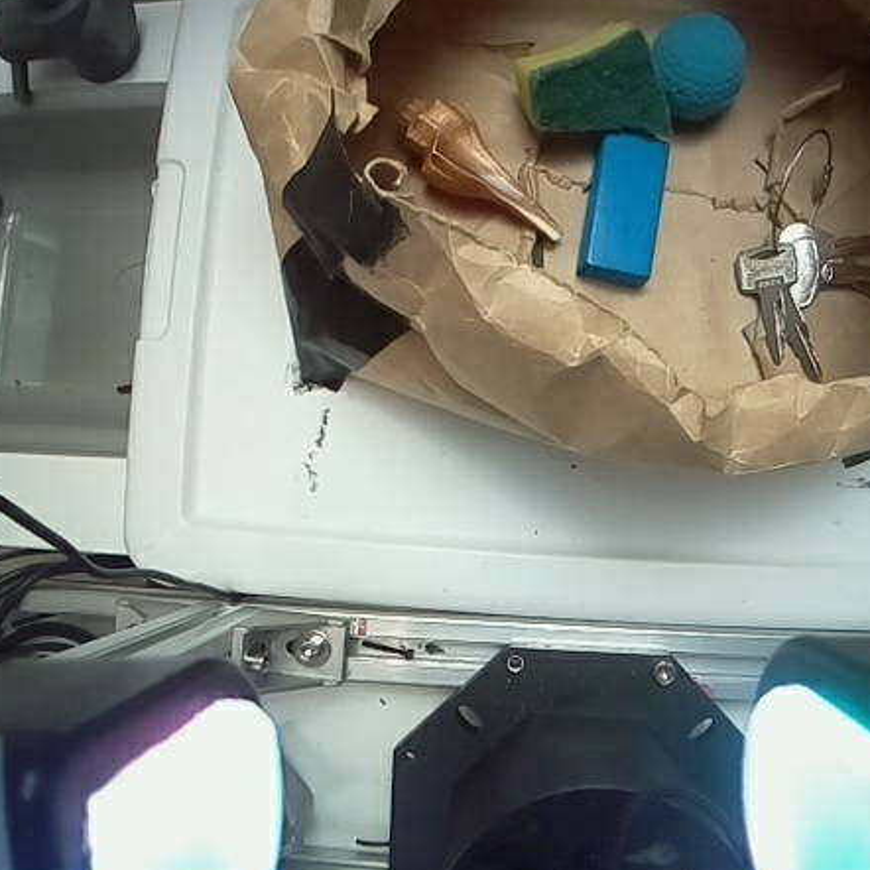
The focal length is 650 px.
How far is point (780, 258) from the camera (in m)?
0.276
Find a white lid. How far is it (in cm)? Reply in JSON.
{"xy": [581, 518], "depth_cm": 27.5}
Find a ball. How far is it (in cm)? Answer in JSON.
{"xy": [699, 65], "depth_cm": 25.3}
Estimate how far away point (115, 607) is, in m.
0.279
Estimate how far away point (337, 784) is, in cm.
27.2
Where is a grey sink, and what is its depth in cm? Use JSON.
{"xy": [10, 302], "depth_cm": 29.1}
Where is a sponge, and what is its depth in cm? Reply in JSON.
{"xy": [597, 77], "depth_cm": 25.2}
